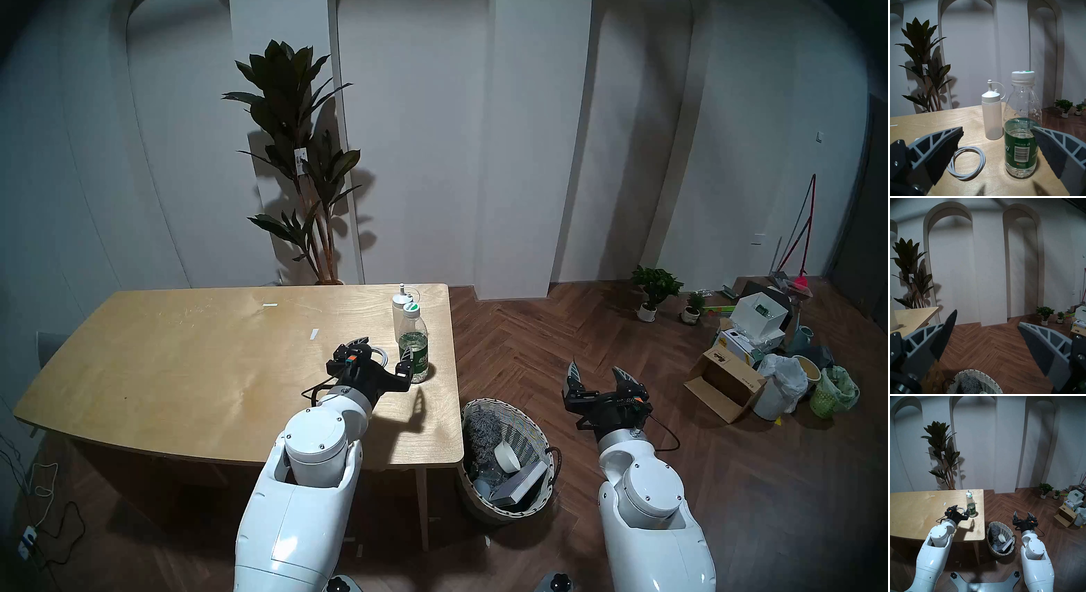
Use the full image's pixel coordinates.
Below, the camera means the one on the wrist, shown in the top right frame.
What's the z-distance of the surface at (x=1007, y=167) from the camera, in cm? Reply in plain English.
The surface at (x=1007, y=167) has a depth from the camera of 17.8 cm.
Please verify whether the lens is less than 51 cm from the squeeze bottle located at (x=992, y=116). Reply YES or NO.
YES.
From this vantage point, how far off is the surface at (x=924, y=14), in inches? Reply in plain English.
Seen from the camera, the surface at (x=924, y=14) lies at a depth of 45.3 in.
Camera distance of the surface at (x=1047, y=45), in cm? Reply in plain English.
Seen from the camera, the surface at (x=1047, y=45) lies at a depth of 179.8 cm.
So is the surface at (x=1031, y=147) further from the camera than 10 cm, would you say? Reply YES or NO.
YES.
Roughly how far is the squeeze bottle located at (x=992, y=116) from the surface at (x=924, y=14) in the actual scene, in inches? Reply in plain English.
Going straight from the squeeze bottle located at (x=992, y=116) to the surface at (x=924, y=14) covers 65.0 in.
